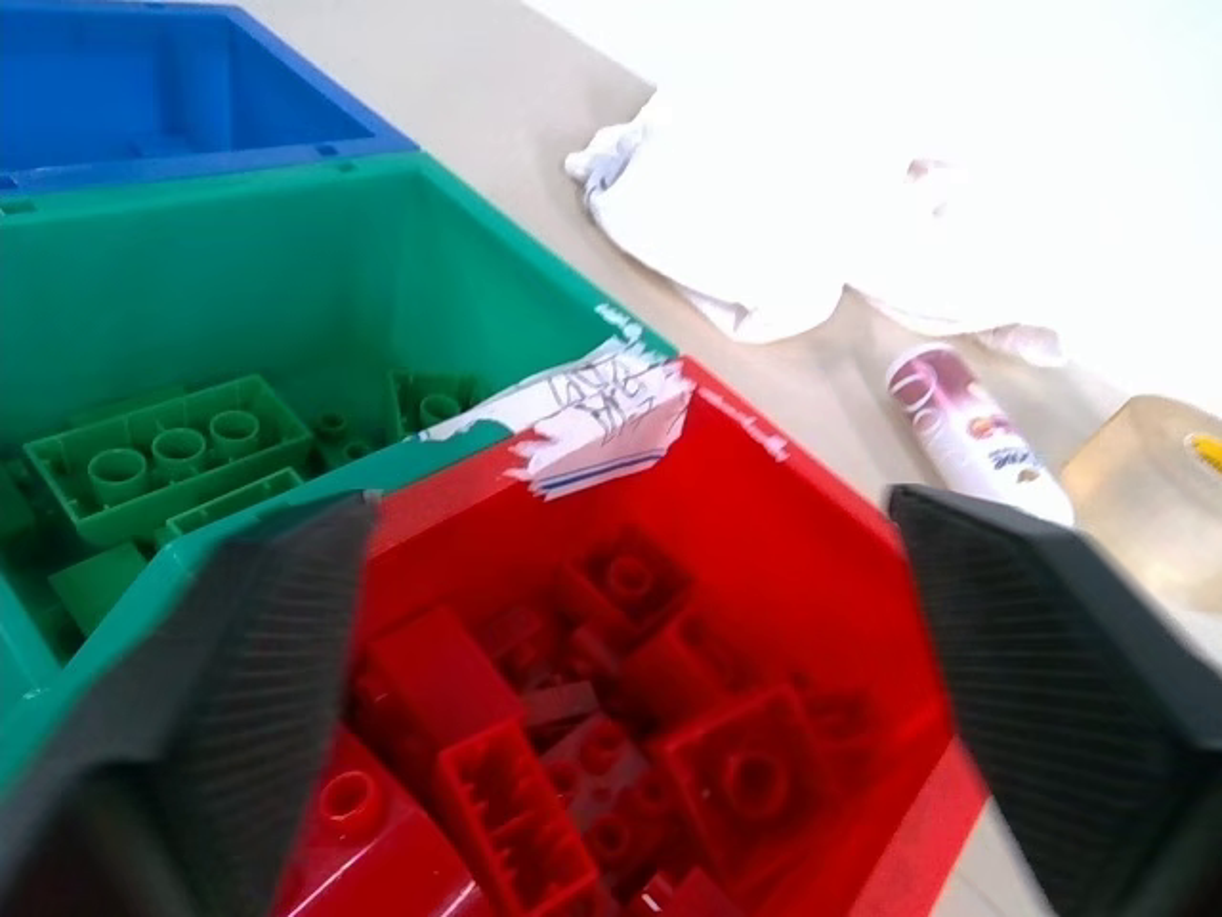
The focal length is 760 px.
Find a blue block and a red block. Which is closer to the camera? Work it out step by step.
Blue block: at (155, 106), depth ≈ 28.0 cm
Red block: at (506, 820), depth ≈ 14.1 cm
Compare the depths: 14.1 < 28.0
Closer: red block
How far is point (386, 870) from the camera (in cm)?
12.5
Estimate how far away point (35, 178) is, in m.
0.180
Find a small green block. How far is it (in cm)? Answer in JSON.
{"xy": [90, 583], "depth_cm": 17.8}
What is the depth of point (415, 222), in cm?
24.6
